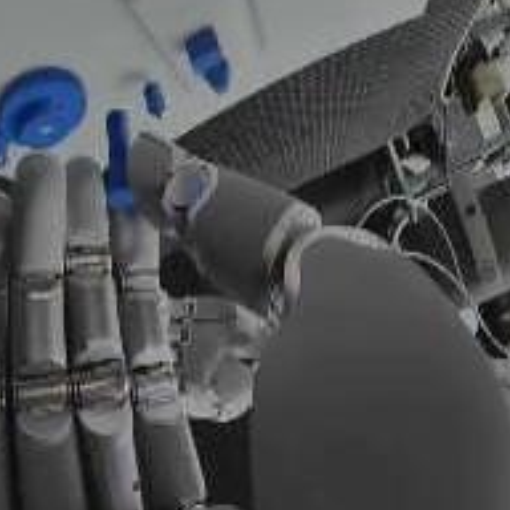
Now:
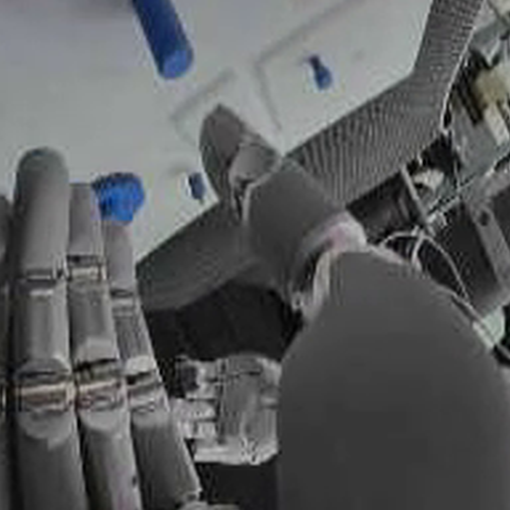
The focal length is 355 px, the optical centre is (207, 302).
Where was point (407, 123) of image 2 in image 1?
[406, 82]
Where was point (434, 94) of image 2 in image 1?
[440, 53]
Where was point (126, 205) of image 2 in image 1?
[60, 115]
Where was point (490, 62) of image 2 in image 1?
[489, 53]
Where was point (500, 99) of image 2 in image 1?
[496, 94]
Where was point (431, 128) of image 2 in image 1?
[433, 94]
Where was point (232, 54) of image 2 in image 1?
out of view
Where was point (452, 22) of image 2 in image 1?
out of view
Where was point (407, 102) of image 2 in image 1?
[411, 54]
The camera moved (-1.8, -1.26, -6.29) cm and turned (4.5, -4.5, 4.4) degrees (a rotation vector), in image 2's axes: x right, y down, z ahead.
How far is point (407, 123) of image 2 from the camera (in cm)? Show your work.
Same point in image 1: (406, 82)
Lens distortion: too large to triangulate
Depth by eye ≈ 46.1 cm
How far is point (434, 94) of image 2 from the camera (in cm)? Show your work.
Same point in image 1: (440, 53)
Lens distortion: too large to triangulate
Depth by eye ≈ 40.5 cm
